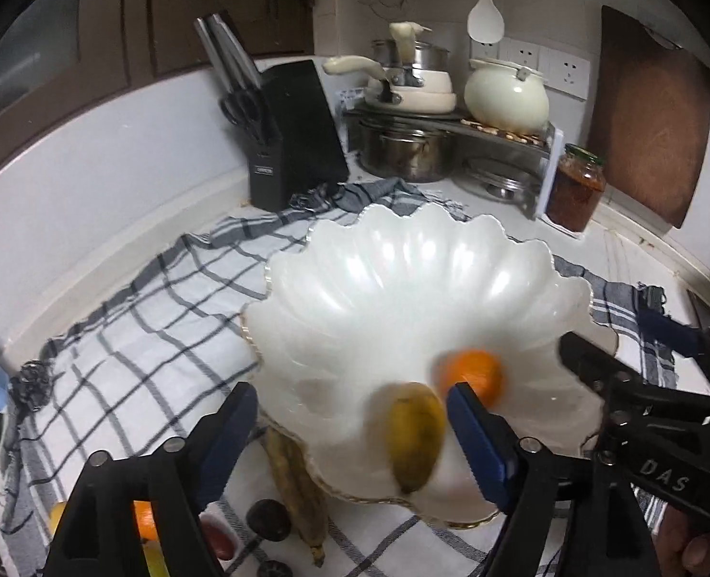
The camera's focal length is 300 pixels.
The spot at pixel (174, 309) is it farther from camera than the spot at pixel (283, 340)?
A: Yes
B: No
A
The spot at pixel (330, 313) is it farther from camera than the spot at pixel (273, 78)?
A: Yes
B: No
B
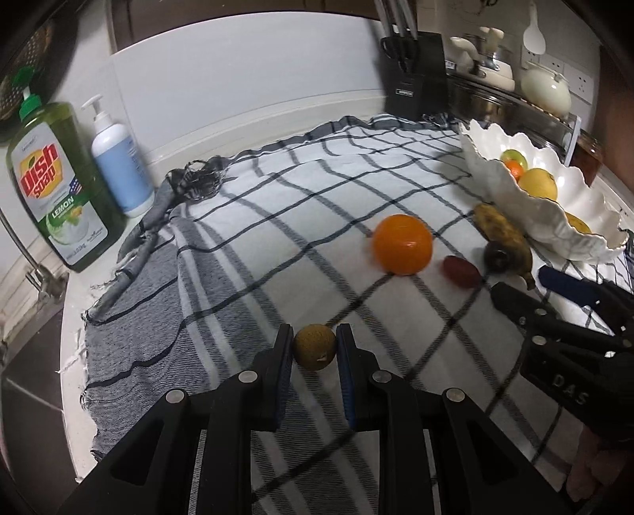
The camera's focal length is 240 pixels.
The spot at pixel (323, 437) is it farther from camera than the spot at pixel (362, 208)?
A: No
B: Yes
A
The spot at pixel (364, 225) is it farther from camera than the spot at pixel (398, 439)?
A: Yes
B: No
A
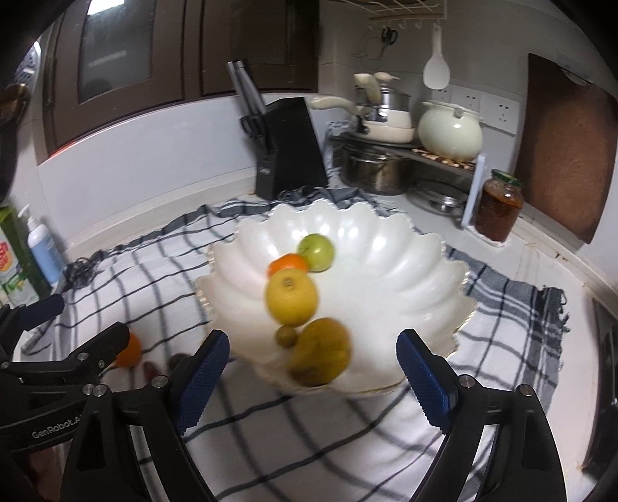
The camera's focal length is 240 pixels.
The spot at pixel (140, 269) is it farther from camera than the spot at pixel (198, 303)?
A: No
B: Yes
B
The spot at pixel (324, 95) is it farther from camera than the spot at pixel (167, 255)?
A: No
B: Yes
B
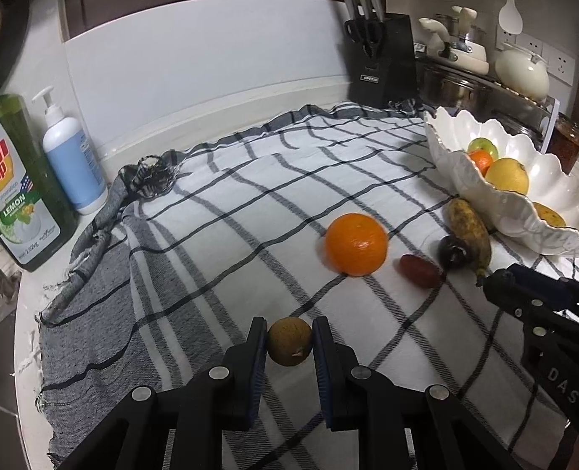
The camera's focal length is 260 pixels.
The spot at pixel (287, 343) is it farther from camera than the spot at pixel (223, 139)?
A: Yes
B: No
B
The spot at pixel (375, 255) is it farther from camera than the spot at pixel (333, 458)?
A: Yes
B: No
A
